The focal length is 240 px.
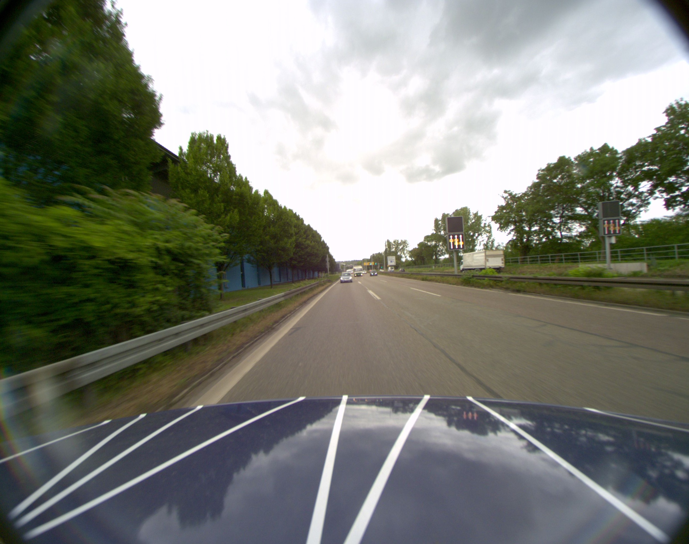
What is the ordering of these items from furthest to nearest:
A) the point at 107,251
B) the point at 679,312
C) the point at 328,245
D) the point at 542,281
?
the point at 328,245, the point at 542,281, the point at 679,312, the point at 107,251

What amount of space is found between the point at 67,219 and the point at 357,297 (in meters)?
12.7

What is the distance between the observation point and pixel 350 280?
37.3 m

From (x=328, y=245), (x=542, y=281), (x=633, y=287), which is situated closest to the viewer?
(x=633, y=287)

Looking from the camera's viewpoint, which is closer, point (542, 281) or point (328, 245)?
point (542, 281)

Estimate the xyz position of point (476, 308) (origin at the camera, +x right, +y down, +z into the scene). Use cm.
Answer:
(530, 138, 981)

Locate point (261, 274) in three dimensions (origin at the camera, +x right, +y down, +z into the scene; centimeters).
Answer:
(-1491, -6, 4295)

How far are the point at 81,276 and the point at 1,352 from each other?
0.99 metres

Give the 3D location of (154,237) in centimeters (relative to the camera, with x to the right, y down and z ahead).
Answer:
(-389, -75, 491)

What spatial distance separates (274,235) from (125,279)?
2633 cm

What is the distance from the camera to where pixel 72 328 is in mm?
2832

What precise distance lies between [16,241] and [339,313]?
8193 mm

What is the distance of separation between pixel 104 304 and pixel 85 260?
0.69 meters

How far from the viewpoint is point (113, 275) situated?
3374 millimetres

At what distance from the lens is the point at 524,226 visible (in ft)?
123

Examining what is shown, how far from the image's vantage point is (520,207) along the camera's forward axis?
37934mm

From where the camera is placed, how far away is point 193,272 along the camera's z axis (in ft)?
16.1

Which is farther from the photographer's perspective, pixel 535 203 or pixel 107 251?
pixel 535 203

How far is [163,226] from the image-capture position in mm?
4281

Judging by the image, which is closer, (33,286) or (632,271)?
(33,286)

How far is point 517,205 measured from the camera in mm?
39003

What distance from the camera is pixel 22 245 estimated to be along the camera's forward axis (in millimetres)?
2425

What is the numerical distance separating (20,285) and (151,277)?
1818 mm
